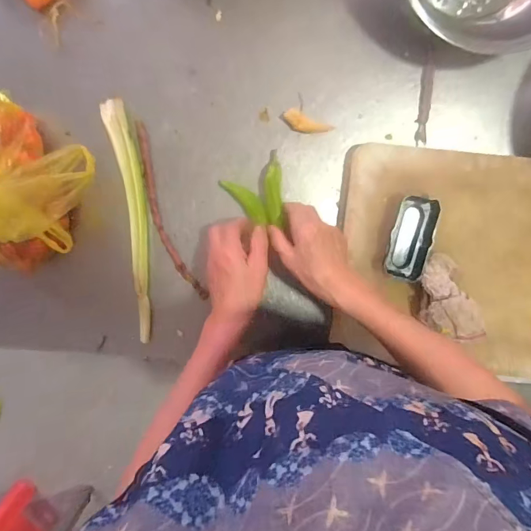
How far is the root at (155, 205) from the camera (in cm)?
55.4
